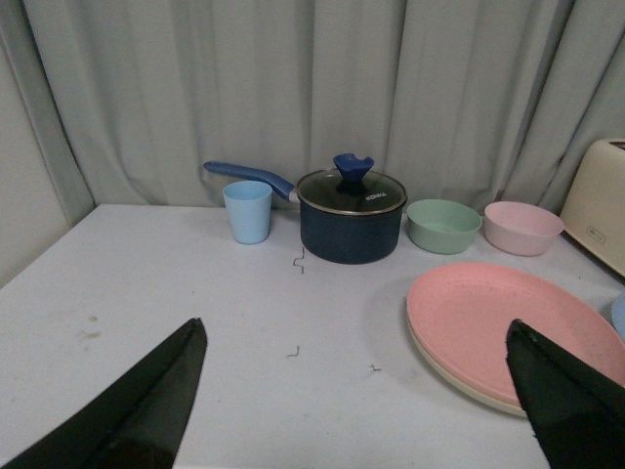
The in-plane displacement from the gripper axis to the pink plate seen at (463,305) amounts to 18.4 cm right and 25.0 cm down.
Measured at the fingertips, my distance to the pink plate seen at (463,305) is 43.8 cm.
